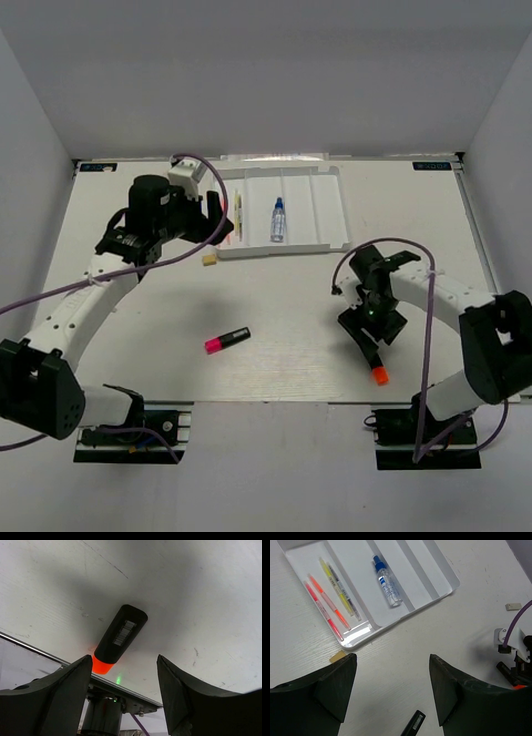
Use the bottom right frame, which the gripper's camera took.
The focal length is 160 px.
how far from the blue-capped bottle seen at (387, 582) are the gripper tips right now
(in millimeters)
273 millimeters.

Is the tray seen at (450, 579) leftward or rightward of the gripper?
Right.

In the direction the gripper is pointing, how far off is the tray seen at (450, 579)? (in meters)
0.336 meters.

